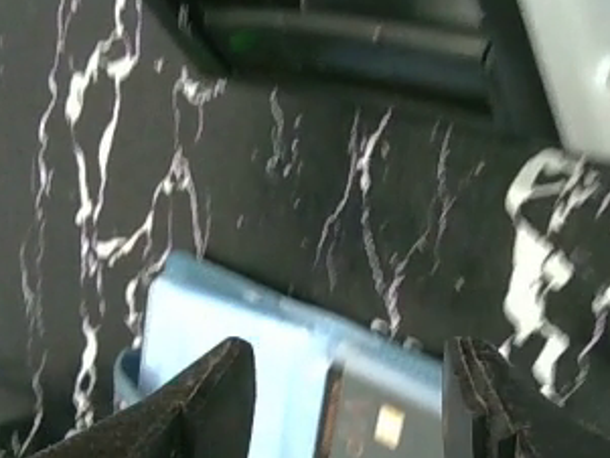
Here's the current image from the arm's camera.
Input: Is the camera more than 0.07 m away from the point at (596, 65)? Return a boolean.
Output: true
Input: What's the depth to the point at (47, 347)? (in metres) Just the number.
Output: 0.382
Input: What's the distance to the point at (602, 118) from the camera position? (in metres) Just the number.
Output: 0.150
